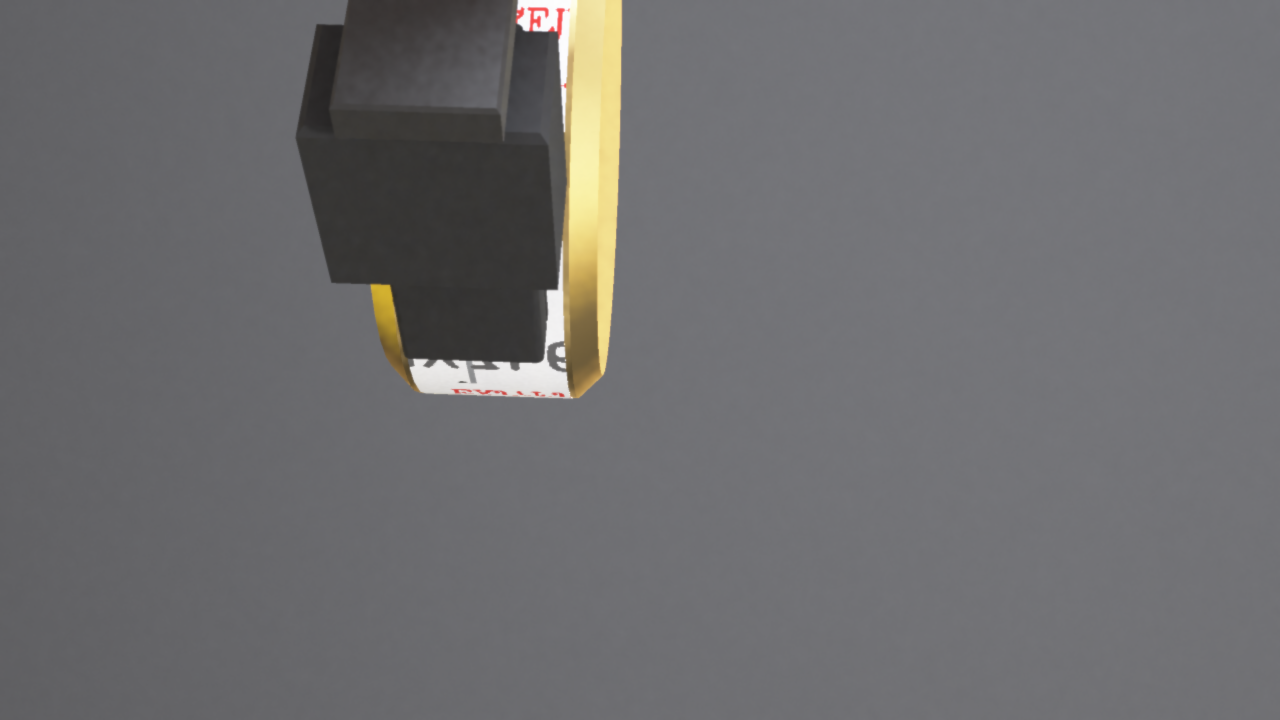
is point (544, 109) behind point (117, 123) depth-wise No.
Next, the distance between point (130, 711) and point (544, 109). Point (544, 109) lies at a distance from point (130, 711) of about 378 mm.
So how far away from us is point (532, 93) in this picture? The distance from the camera to point (532, 93) is 214 mm.
Point (1172, 649) from point (623, 218), distance? A straight line from point (1172, 649) to point (623, 218) would be 234 mm long.
